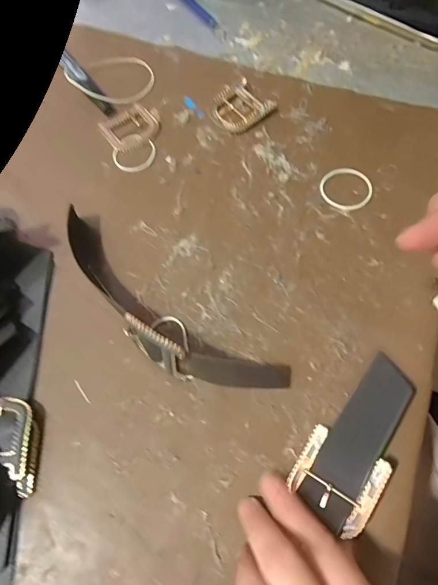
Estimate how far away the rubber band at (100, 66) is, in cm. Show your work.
Edge pixels: (67, 81), (154, 74)
Physical span ≈ 8.6 cm
Apparent span = √((154 - 67)² + (81 - 74)²) = 87 px
Focal length ≈ 400 px
Distance = focal length · physical span / apparent span = 400 · 8.6 / 87 = 39.5 cm
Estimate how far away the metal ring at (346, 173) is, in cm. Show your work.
Edge pixels: (318, 189), (373, 189)
Physical span ≈ 4.4 cm
Apparent span = 373 - 318 = 55 px
Distance = focal length · physical span / apparent span = 400 · 4.4 / 55 = 32.0 cm
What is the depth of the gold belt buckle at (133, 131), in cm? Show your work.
Edge pixels: (107, 141), (157, 115)
Physical span ≈ 5.2 cm
Apparent span = √((157 - 107)² + (141 - 115)²) = 56 px
Distance = focal length · physical span / apparent span = 400 · 5.2 / 56 = 37.1 cm
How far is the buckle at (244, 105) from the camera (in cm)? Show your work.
Edge pixels: (225, 86), (262, 120)
Physical span ≈ 4.6 cm
Apparent span = √((262 - 225)² + (120 - 86)²) = 50 px
Distance = focal length · physical span / apparent span = 400 · 4.6 / 50 = 36.8 cm
